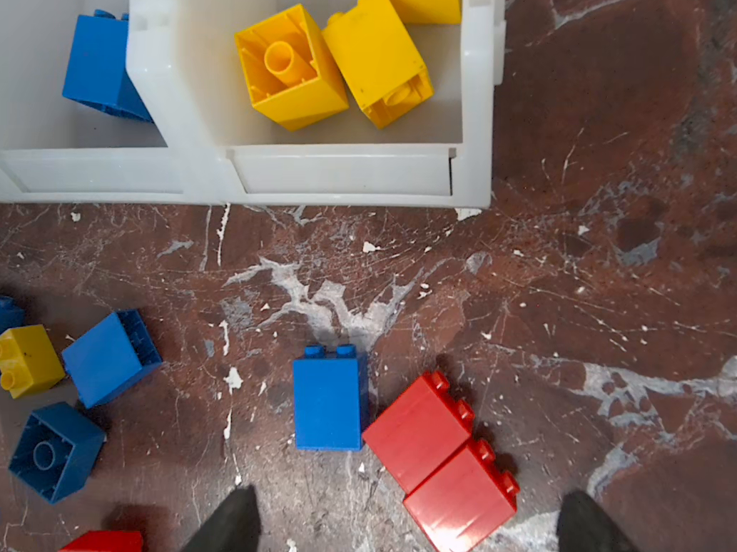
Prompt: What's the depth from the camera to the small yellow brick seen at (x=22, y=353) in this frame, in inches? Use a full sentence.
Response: In camera coordinates, the small yellow brick seen at (x=22, y=353) has a depth of 9.9 in.

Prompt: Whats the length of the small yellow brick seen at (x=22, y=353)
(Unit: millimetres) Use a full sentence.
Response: A ruler laid along the small yellow brick seen at (x=22, y=353) would read about 35 mm.

